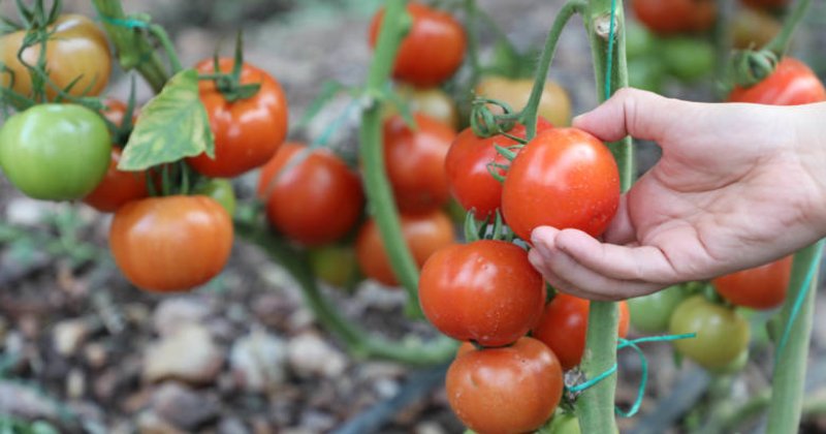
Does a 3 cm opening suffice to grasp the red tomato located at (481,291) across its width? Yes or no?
no
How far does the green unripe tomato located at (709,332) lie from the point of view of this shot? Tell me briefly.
Somewhere near 90.1 cm.
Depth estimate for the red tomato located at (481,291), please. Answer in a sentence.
I'd estimate 73.2 cm.
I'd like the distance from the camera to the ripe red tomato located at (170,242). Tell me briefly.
83.6 cm from the camera.
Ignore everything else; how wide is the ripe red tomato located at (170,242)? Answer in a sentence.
It's about 7.6 cm across.
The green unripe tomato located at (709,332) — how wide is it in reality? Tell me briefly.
5.3 cm wide.
